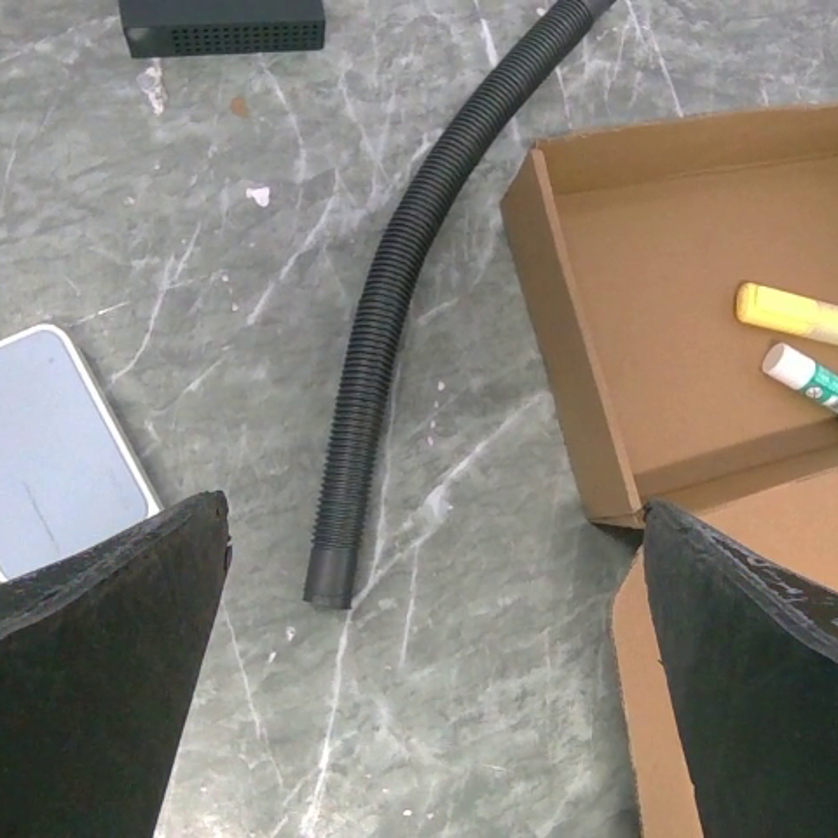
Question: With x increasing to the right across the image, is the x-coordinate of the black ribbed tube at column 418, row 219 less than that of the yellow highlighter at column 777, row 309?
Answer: yes

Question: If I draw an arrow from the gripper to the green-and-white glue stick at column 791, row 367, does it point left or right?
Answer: right

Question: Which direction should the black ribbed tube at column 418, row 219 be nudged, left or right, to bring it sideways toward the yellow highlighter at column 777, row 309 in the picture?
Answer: right

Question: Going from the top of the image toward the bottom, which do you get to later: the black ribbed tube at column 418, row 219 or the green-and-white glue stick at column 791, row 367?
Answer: the green-and-white glue stick

